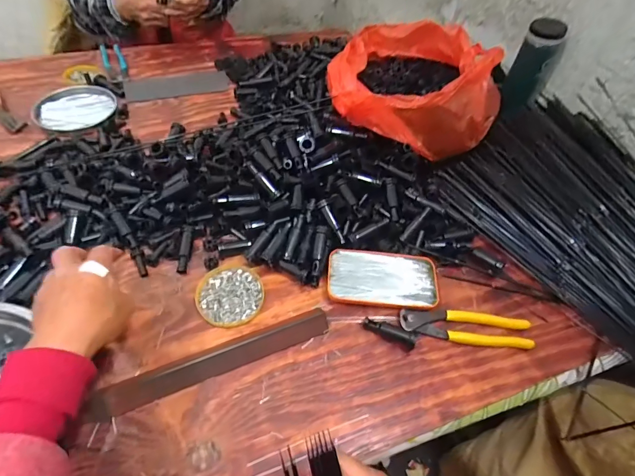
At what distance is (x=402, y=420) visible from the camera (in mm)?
412

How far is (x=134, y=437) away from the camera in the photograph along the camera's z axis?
0.38 meters

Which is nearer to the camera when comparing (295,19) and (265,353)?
(265,353)

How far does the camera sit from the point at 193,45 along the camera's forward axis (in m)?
0.89

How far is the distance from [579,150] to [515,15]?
1.180ft

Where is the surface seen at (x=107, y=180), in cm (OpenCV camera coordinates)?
(-30.4, -8.3, 54.4)

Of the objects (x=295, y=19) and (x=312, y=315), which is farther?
(x=295, y=19)

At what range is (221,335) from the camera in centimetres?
45.4

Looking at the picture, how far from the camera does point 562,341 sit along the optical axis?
0.49 meters

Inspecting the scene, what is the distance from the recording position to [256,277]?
498mm

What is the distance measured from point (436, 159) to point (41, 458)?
579 millimetres

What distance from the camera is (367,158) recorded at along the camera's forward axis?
1.915ft

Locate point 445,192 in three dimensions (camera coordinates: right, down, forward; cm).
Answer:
(20.6, -7.3, 60.5)

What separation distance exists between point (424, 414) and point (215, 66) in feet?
2.56

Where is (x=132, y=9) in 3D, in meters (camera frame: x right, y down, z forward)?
(-0.447, -0.551, 0.906)

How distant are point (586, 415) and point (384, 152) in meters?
0.52

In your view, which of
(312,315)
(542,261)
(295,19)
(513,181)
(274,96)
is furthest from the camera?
(295,19)

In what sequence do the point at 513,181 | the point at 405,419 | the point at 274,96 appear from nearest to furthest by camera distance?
the point at 405,419 < the point at 513,181 < the point at 274,96

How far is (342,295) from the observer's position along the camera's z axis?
493mm

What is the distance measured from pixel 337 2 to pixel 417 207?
1320mm

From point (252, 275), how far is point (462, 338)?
279 millimetres

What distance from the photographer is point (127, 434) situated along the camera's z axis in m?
0.39

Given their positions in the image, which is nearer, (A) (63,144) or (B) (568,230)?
(B) (568,230)
